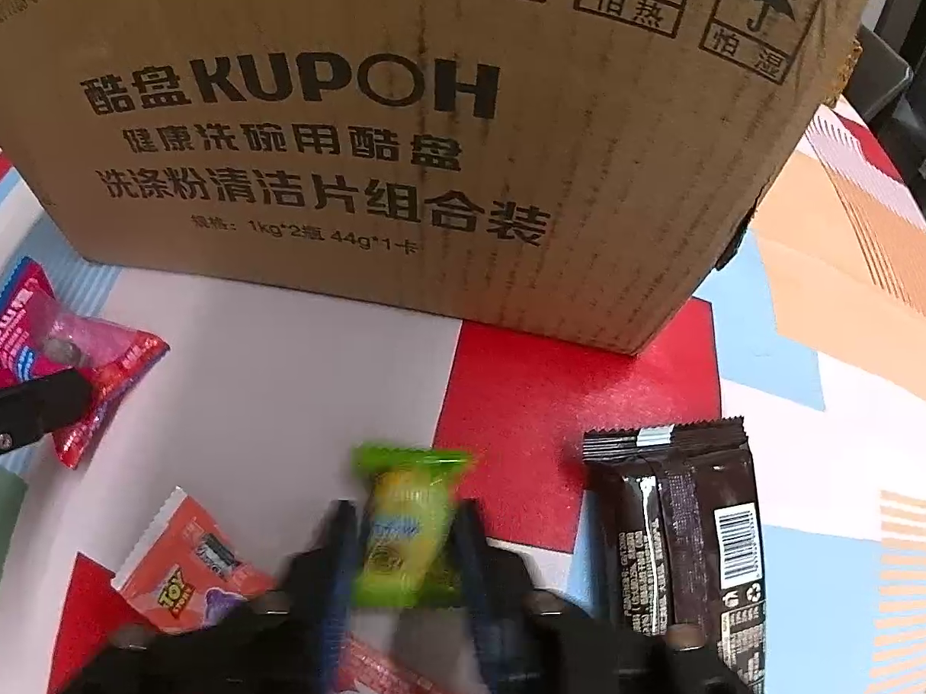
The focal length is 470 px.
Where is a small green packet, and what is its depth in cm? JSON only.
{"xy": [409, 507], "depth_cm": 11.4}
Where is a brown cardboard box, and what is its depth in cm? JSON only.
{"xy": [482, 91], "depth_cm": 7.2}
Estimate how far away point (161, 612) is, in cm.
10.9
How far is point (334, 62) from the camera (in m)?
0.07
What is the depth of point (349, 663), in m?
0.10
